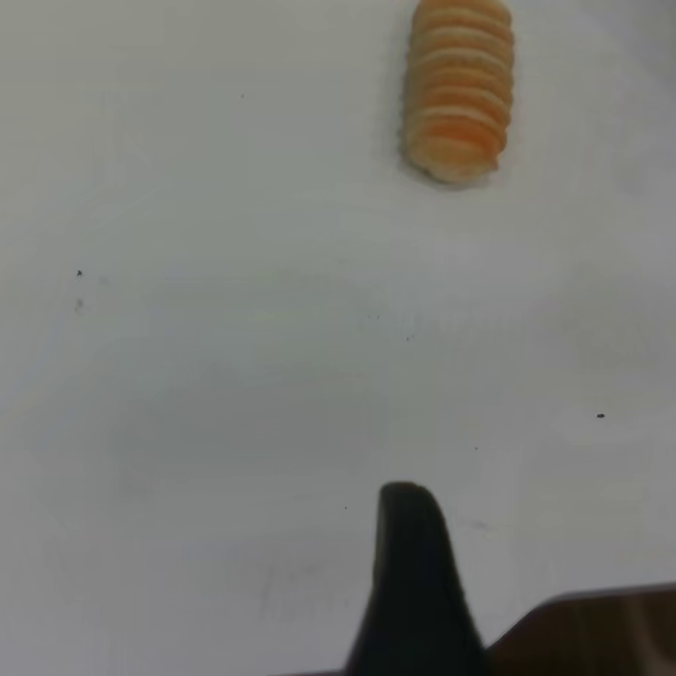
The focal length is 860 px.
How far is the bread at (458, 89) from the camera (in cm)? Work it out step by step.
Physical size: about 6.2 cm
Edge pixels: (407, 87), (511, 93)
Size in pixels = sqrt((511 - 407)^2 + (93 - 87)^2) = 104 px
Depth = focal length * physical size / size in pixels = 860 * 6.2 / 104 = 51.3 cm
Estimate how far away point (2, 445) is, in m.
0.454
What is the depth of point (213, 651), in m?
0.404
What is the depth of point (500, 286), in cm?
49.3
